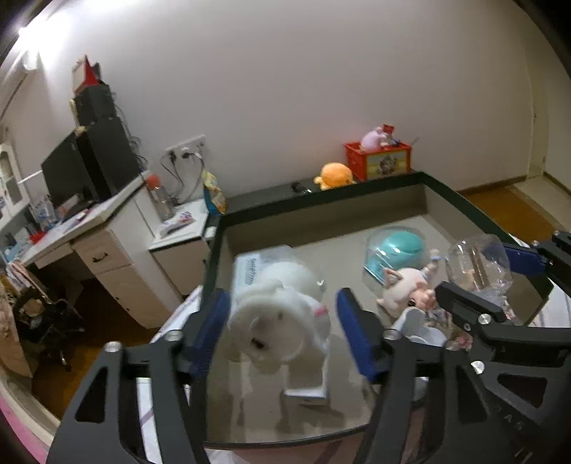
**Question:** In three-dimensional space, how far apart are the surface at (393, 108) and the surface at (234, 82) (millimeters)? A rough figure will do. Leave out the unit.
**Answer:** 901

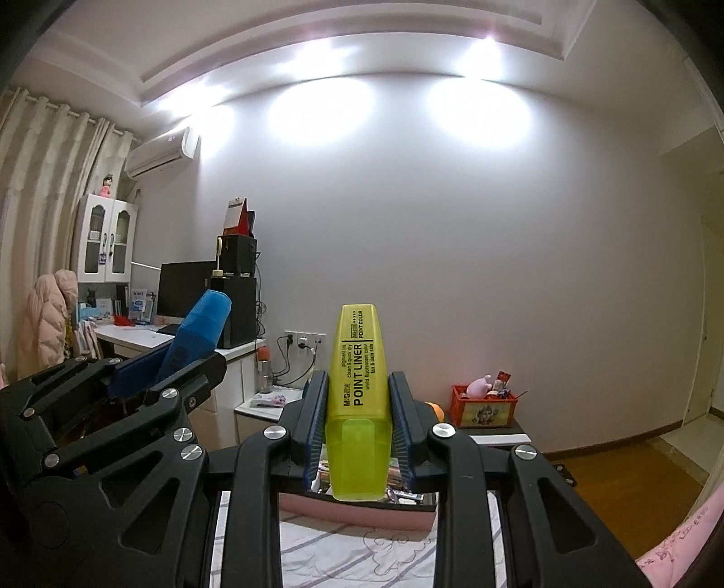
**Question:** In three-dimensional space, how far apart are the surface at (216, 181) and the surface at (397, 340) (millimeters)? A rough figure will do. Leave out the unit.
**Answer:** 1612

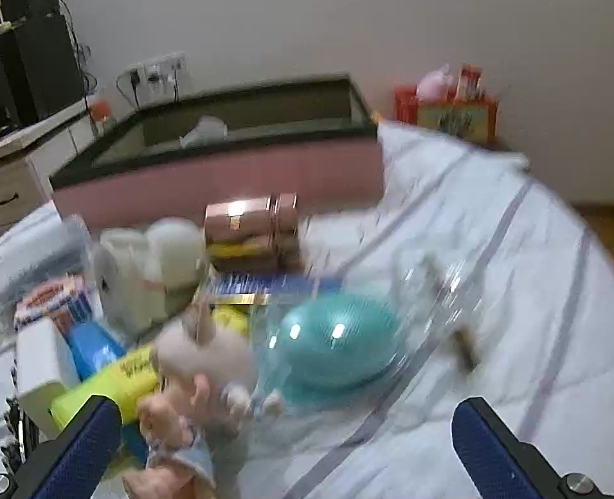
**Question:** In three-dimensional space, how far apart are the surface at (270, 7) and the surface at (209, 190) (millimeters)? A rough figure will do. Leave out the unit.
**Answer:** 1191

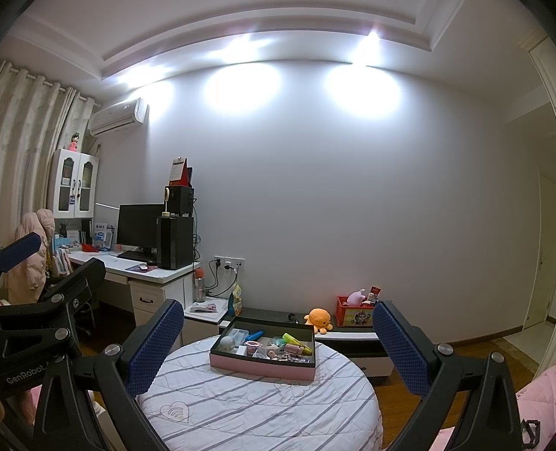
**Question:** In three-dimensional space, how far apart are the surface at (383, 194) and the surface at (159, 99) (millimeters)? A rough figure will do. Leave out the unit.
**Answer:** 2263

